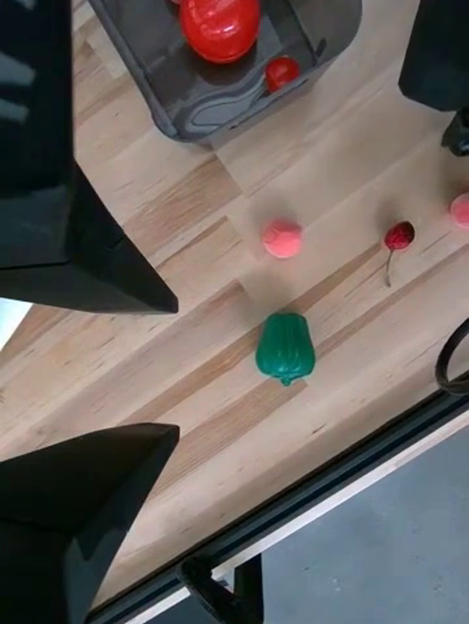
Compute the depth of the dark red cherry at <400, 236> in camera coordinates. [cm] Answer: about 33.6 centimetres
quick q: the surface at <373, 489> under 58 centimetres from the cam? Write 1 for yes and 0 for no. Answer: 0
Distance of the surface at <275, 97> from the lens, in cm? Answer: about 31.7 centimetres
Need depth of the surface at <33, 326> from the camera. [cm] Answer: about 36.4 centimetres
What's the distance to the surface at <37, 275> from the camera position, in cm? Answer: about 6.5 centimetres
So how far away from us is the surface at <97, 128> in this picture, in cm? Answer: about 33.9 centimetres
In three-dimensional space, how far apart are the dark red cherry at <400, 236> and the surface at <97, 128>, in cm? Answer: about 25.5 centimetres
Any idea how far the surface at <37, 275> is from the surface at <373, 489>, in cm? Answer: about 146.7 centimetres
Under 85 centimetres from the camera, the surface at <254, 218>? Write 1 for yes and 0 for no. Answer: 1
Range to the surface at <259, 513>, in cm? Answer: about 38.1 centimetres
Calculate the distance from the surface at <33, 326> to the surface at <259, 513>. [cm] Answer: about 26.6 centimetres
